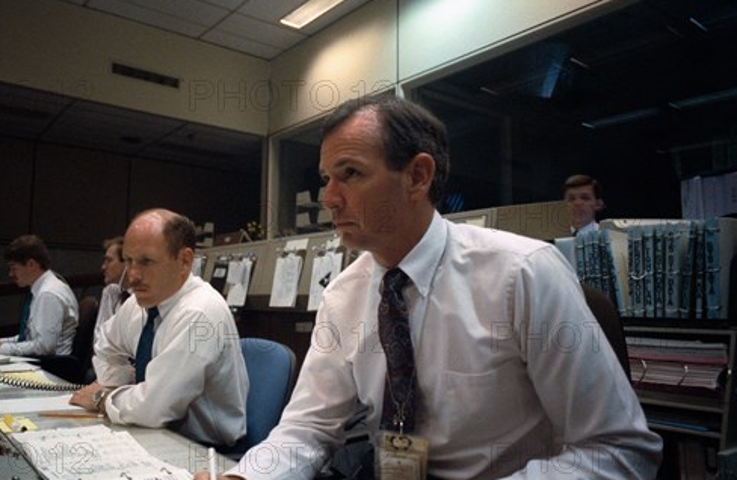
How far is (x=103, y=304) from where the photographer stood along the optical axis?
3.44 meters

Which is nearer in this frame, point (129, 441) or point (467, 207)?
point (129, 441)

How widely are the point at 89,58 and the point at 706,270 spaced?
4.21 meters

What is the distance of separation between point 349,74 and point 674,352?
3122 millimetres

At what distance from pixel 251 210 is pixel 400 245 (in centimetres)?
561

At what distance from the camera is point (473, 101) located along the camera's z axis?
13.8 feet

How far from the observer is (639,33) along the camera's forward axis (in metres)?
3.55

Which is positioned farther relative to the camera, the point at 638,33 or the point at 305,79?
the point at 305,79

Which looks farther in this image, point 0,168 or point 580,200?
point 0,168

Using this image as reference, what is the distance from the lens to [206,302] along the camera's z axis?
64.9 inches

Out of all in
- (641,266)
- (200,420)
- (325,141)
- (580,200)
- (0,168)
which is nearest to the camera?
(325,141)

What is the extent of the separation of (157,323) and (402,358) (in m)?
0.96

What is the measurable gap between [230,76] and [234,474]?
449 cm

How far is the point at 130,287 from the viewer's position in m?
1.69

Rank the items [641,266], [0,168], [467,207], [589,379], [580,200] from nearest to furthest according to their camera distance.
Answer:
[589,379] < [641,266] < [580,200] < [467,207] < [0,168]

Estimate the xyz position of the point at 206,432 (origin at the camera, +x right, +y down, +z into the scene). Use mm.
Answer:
(-459, 544, 1554)

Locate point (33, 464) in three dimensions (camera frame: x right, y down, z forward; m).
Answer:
(-0.62, 0.42, 1.01)

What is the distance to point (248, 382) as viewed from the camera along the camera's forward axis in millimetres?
1676

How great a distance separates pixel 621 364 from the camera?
1.05m

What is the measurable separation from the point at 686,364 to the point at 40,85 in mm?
4276

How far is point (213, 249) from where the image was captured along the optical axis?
3804 mm

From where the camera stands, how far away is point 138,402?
1.36 metres

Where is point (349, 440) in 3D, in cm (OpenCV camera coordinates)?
(-4, 44, 123)
